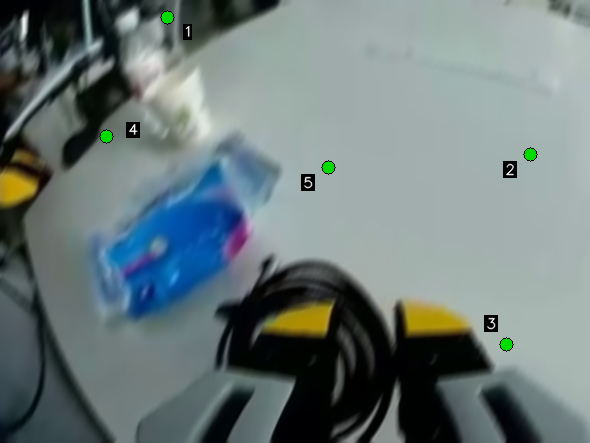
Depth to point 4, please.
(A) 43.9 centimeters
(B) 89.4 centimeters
A
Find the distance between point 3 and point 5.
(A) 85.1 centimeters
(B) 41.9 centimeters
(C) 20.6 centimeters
C
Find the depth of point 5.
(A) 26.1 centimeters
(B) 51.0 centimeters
A
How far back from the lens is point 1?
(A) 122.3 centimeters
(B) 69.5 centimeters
A
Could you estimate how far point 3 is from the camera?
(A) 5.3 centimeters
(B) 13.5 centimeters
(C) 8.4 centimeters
B
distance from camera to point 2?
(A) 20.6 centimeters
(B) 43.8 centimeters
A
